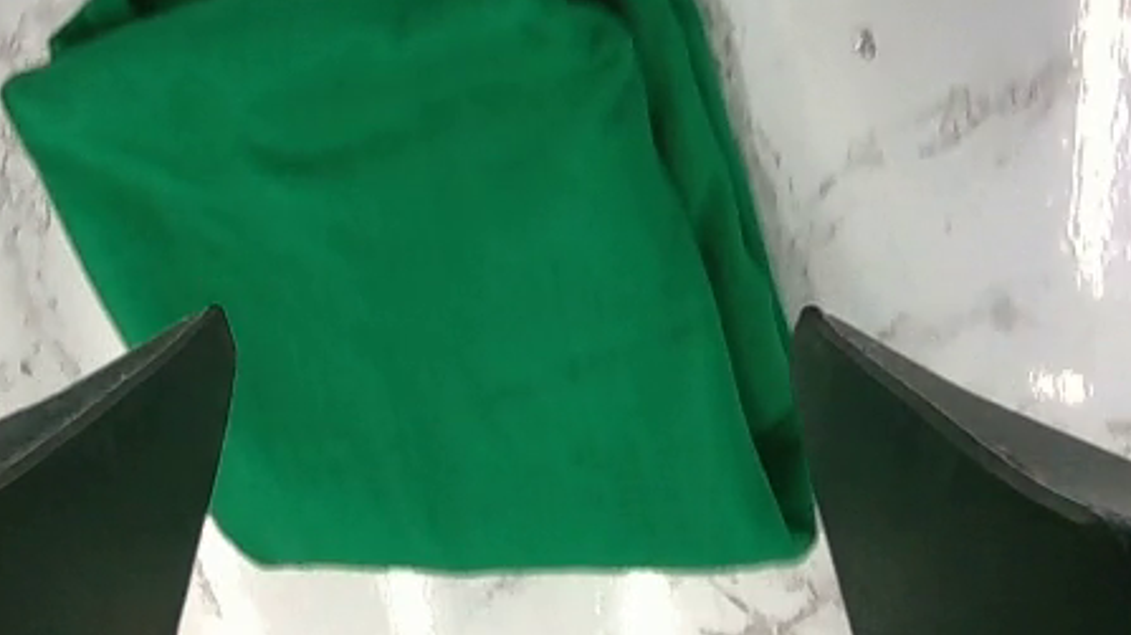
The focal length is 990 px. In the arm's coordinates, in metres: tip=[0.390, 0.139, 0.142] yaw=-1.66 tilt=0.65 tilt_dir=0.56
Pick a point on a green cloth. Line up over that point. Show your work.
Green cloth: at (411, 130)
Where the gripper would land: (702, 135)
Offset right in the picture ≈ -0.077 m
Offset up in the picture ≈ -0.005 m
Picture right, in the arm's axes = (cos(yaw), sin(yaw)) = (cos(-1.66), sin(-1.66)) = (-0.089, -0.996)
Picture up, in the arm's axes = (-sin(yaw), cos(yaw)) = (0.996, -0.089)
Move = offset right · picture right + offset up · picture up = -0.077 · (-0.089, -0.996) + (-0.005) · (0.996, -0.089) = (0.002, 0.077) m
New position = tip + move = (0.390, 0.139) + (0.002, 0.077) = (0.392, 0.216) m
Length of the move = √(0.002² + 0.077²) = 0.077 m
Lined up before the move (within 0.02 m)? 0.077 ≥ 0.02, so no
